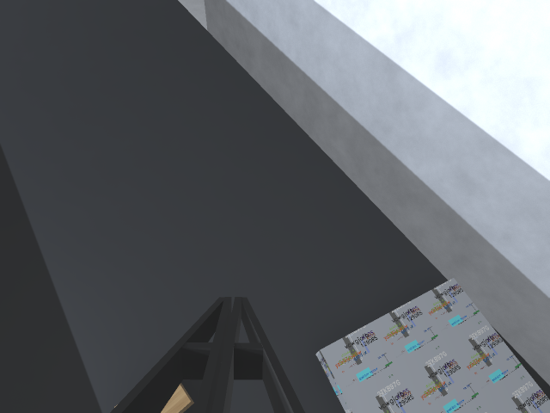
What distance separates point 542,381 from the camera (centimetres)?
30.9cm from the camera.

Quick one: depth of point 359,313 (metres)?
Approximately 0.332m.

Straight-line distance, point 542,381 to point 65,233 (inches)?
My estimate is 18.6in.

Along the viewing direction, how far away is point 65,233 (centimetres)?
Its depth is about 35.8cm.

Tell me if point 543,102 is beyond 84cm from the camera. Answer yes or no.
No

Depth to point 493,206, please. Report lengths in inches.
Point 493,206 sits about 18.9in away.

